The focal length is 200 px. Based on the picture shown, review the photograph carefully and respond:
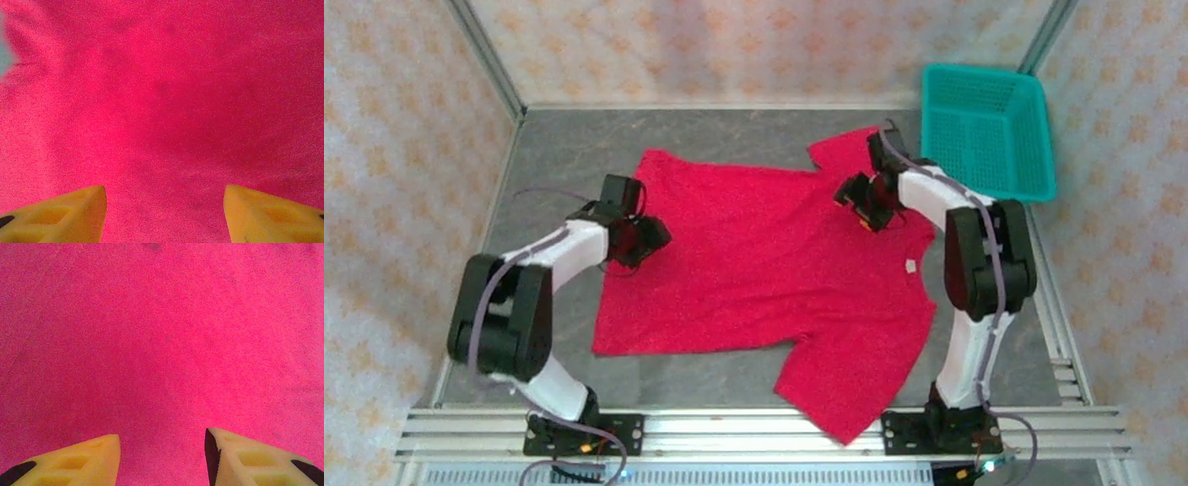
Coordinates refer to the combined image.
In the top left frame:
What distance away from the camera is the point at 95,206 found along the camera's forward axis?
0.081 meters

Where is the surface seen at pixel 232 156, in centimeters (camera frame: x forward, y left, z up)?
(10.3, -3.5, -1.9)

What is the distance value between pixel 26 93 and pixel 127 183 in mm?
110

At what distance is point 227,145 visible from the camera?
10.2 centimetres

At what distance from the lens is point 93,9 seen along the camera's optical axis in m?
0.112

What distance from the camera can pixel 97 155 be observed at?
0.143 metres

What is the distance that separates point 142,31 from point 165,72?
2.5 centimetres

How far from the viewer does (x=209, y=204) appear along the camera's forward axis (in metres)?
0.116

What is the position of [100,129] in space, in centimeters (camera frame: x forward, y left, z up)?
(13.5, 4.3, -0.6)

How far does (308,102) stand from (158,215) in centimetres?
11.1

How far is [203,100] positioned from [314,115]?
4.8 cm

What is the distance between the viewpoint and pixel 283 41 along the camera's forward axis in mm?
81

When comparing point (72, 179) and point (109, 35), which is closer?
point (109, 35)

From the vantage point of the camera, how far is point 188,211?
124 millimetres

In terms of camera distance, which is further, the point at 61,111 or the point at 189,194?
the point at 61,111

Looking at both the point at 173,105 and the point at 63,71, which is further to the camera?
the point at 63,71

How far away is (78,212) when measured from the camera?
6.7 cm

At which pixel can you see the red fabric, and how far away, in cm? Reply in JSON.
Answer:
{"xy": [167, 102], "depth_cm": 10.9}
